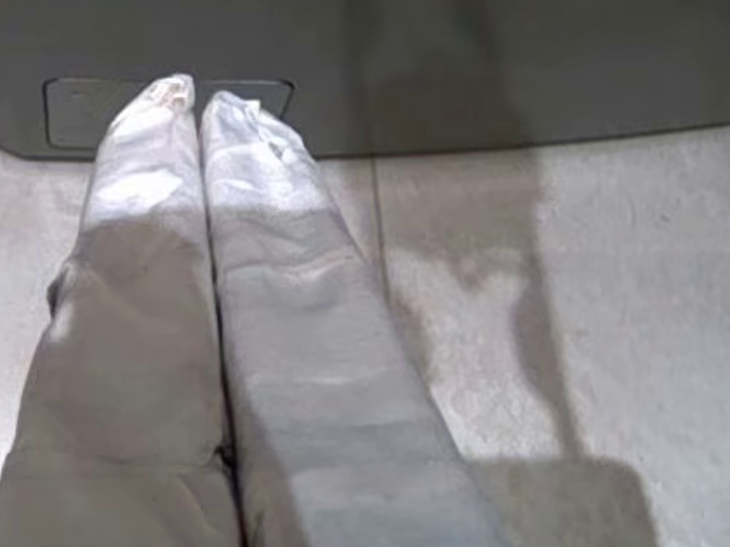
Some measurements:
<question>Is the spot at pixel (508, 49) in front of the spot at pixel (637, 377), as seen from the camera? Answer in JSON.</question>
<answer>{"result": true}</answer>
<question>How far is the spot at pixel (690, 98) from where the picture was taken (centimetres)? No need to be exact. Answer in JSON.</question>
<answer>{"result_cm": 88}</answer>
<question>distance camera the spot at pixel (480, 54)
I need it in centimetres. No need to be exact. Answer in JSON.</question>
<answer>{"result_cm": 75}</answer>
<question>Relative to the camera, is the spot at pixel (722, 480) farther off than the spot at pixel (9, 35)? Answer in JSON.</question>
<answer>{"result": true}</answer>
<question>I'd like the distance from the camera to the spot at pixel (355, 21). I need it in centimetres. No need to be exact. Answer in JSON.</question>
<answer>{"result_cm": 68}</answer>
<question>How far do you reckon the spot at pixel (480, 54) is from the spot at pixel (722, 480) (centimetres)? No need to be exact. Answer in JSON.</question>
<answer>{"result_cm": 36}</answer>
